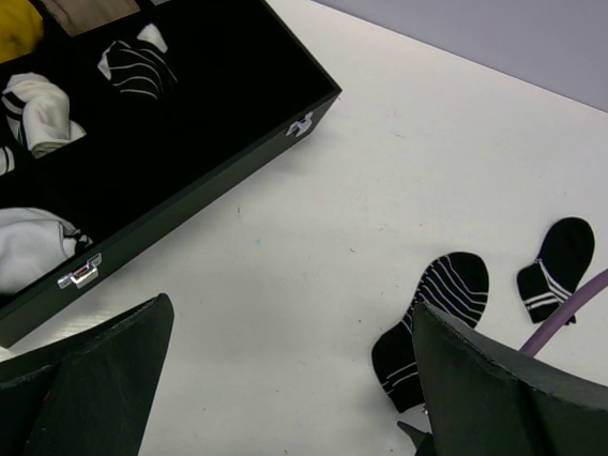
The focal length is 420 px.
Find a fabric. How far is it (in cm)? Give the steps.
Position in the image: (36, 106)
Edge pixels: (8, 125), (67, 97)
Apparent size = √((67 − 8)² + (125 − 97)²) = 65 px
True size ≈ 4.9 cm
Depth = focal length × true size / apparent size = 420 × 4.9 / 65 = 31.7 cm
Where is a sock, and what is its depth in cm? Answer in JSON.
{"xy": [550, 278], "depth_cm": 55.8}
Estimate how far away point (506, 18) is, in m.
0.575
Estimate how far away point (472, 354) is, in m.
0.096
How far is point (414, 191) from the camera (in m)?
0.515
